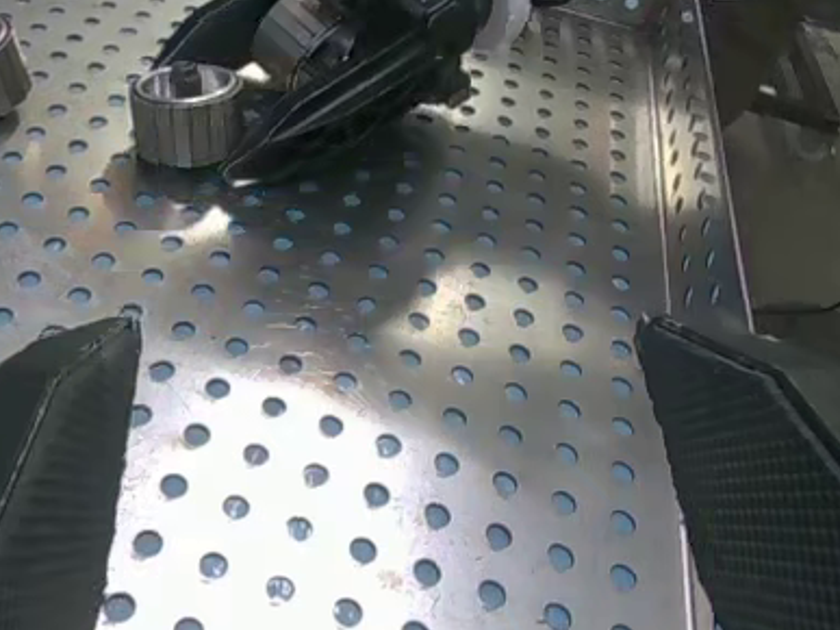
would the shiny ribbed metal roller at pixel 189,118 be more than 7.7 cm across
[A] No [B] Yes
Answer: [A] No
